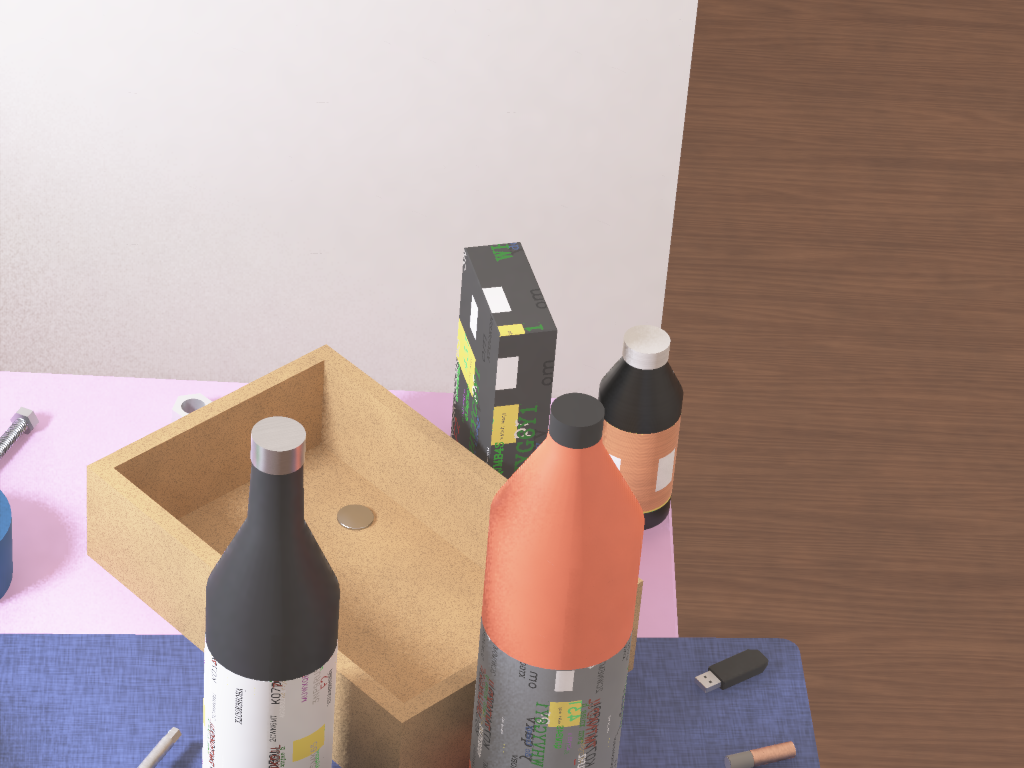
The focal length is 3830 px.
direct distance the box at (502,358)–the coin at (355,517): 0.17 m.
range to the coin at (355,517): 2.50 m.
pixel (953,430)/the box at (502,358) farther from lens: Pixel (953,430).
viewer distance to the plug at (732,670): 2.41 m.
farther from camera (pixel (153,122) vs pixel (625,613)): Pixel (153,122).
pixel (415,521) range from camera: 2.51 m.
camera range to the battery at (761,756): 2.35 m.
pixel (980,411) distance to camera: 3.84 m.
